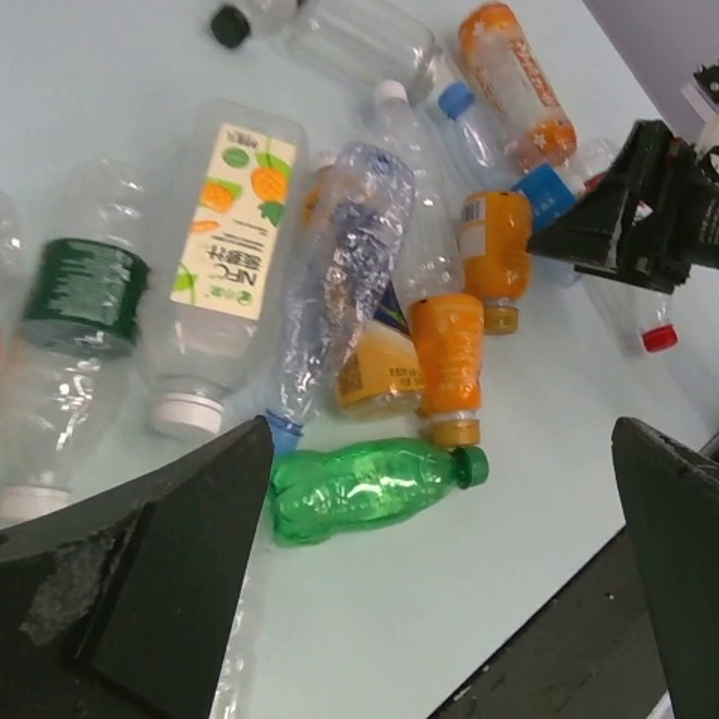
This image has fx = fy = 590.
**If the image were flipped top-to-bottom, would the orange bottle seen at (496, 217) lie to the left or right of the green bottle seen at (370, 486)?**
Right.

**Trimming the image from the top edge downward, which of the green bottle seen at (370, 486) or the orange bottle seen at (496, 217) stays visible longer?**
The green bottle.

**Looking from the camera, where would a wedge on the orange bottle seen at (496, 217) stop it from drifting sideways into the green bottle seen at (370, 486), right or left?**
Left.

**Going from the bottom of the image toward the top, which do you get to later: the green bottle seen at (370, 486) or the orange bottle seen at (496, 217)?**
The orange bottle.

